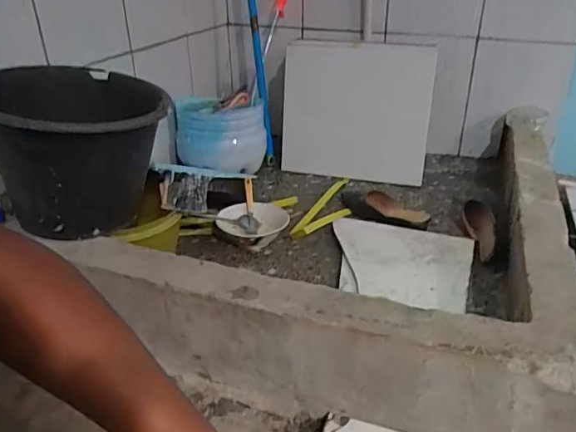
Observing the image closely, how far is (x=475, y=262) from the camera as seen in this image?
98.0 cm

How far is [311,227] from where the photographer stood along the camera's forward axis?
108.4 cm

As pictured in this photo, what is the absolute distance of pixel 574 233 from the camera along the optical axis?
1084 mm

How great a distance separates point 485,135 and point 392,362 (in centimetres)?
97.7

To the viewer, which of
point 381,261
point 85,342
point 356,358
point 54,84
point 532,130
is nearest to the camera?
point 85,342

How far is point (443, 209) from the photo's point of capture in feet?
3.99

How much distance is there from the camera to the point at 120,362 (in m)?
0.37

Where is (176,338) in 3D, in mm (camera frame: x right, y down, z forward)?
(-174, 192, 770)

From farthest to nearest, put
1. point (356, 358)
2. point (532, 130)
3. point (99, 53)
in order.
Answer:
1. point (532, 130)
2. point (99, 53)
3. point (356, 358)

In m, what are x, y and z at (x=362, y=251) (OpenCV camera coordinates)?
(0.152, 0.072, 0.991)

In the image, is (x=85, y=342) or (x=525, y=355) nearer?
(x=85, y=342)

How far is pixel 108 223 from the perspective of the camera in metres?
0.81

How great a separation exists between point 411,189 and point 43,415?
96.2 cm

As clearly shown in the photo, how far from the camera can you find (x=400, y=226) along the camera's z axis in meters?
1.07

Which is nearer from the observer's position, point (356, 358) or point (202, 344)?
point (356, 358)

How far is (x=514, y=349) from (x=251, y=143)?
2.630ft

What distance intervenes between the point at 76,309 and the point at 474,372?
47.4 cm

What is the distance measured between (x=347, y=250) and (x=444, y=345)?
1.317 ft

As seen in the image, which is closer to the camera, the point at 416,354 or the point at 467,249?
the point at 416,354

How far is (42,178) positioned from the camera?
2.352 feet

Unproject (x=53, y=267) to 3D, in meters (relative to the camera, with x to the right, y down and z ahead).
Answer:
(-0.183, 0.041, 0.387)

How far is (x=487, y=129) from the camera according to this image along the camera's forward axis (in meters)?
1.41

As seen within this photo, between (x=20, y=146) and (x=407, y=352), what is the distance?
0.59 m
